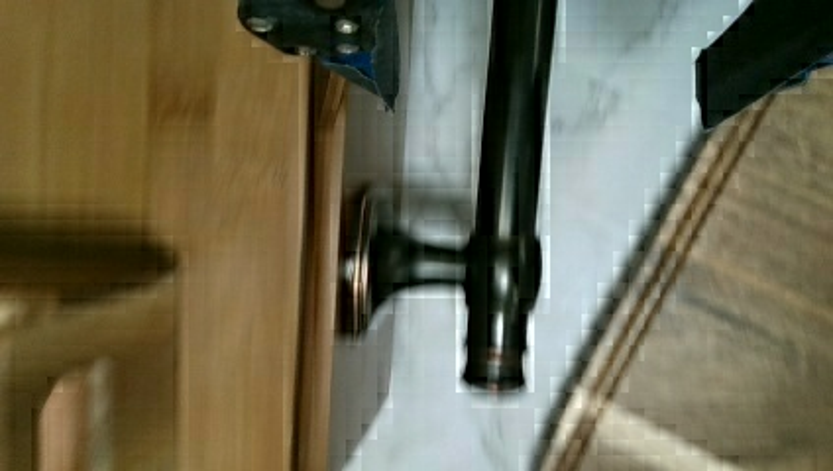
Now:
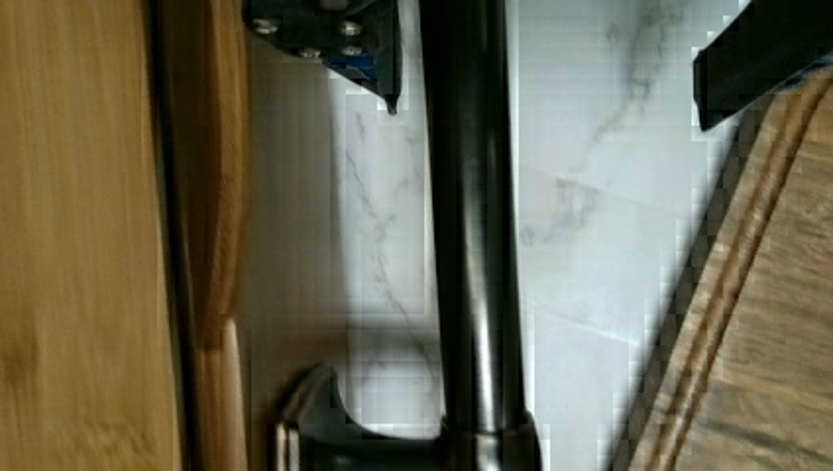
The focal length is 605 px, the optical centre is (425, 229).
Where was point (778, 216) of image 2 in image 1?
[765, 130]
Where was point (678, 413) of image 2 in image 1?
[658, 282]
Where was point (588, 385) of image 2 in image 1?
[587, 255]
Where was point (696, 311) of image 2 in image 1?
[682, 201]
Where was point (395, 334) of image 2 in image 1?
[438, 196]
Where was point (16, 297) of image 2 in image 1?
[206, 62]
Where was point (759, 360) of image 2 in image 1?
[729, 246]
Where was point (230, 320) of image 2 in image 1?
[341, 108]
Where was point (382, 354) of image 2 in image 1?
[423, 213]
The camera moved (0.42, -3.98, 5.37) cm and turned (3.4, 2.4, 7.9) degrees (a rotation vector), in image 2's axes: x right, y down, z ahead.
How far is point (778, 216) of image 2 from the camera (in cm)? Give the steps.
Same point in image 1: (765, 130)
Lens distortion: small
Without the rotation = (765, 130) rotated by (-3.4, -2.4, -7.9) degrees = (716, 126)
Parallax in y = 126 - 216 = -90 px
Pixels from centre = 126 - 229 = -103 px
Depth = (focal length * move down - pixels from centre * move ahead) / parallax = (605 * (-3.98) - (-103) * 5.37) / (-90) = (-2407.9 - (-553.11)) / (-90) = -1854.79 / (-90) = 20.6 cm
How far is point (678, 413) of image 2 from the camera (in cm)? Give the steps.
Same point in image 1: (658, 282)
Lens distortion: small
Without the rotation = (658, 282) rotated by (-3.4, -2.4, -7.9) degrees = (638, 287)
Parallax in y = 287 - 413 = -126 px
Pixels from centre = 287 - 229 = 58 px
Depth = (focal length * move down - pixels from centre * move ahead) / parallax = (605 * (-3.98) - 58 * 5.37) / (-126) = (-2407.9 - 311.46) / (-126) = -2719.36 / (-126) = 21.6 cm
